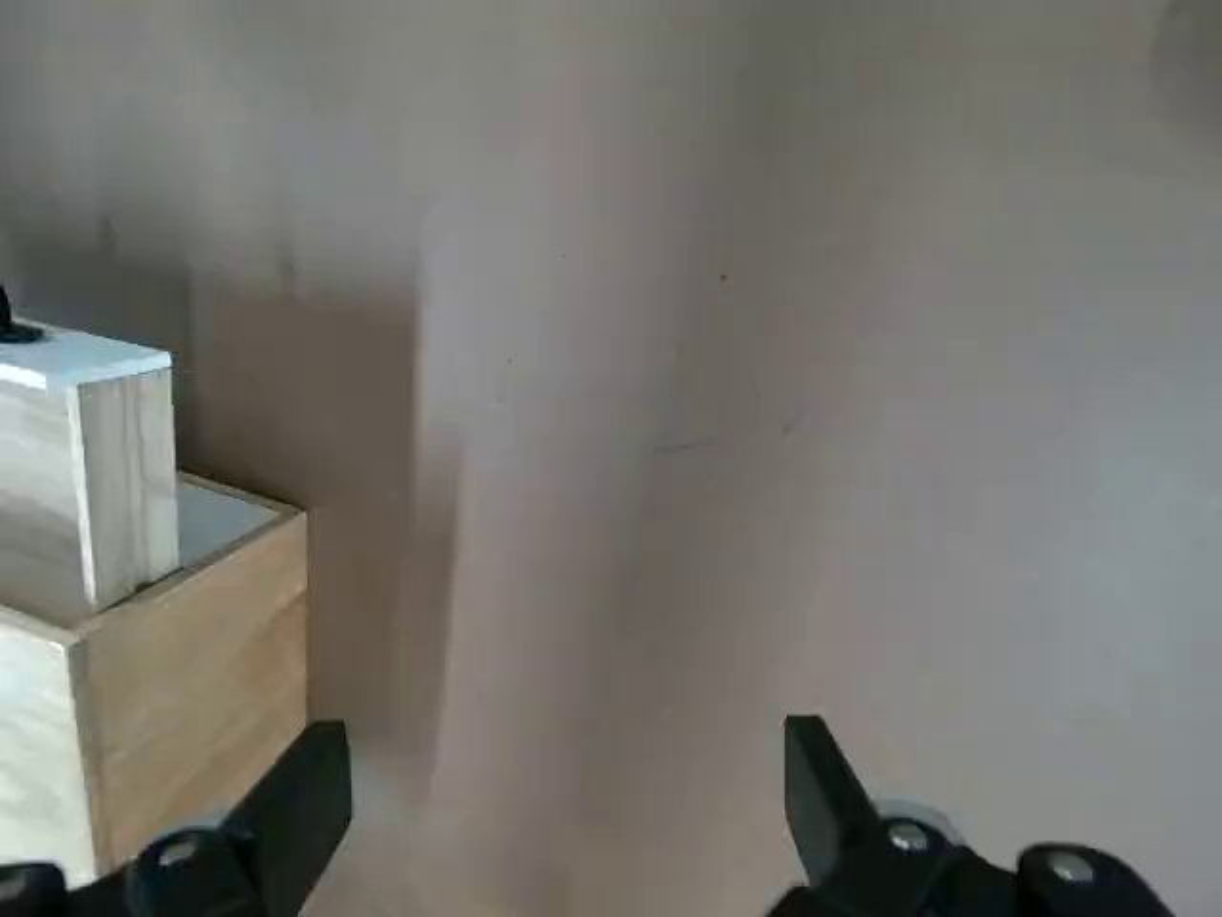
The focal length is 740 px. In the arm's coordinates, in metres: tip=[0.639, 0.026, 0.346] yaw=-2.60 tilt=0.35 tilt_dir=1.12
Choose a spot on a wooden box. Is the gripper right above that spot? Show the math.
Wooden box: at (86, 405)
Where the gripper would land: (760, 391)
Gap right in the image ≈ -0.345 m
Gap up in the image ≈ 0.010 m
Image right, in the arm's axes = (cos(yaw), sin(yaw)) = (cos(-2.60), sin(-2.60)) = (-0.857, -0.516)
Image up, in the arm's axes = (-sin(yaw), cos(yaw)) = (0.516, -0.857)
Move = gap right * image right + gap up * image up = -0.345 * (-0.857, -0.516) + 0.010 * (0.516, -0.857) = (0.301, 0.169) m
New position = tip + move = (0.639, 0.026) + (0.301, 0.169) = (0.940, 0.195) m
Distance to move = sqrt(0.301^2 + 0.169^2) = 0.345 m
Lined up (within 0.02 m)? 0.345 >= 0.02, so no
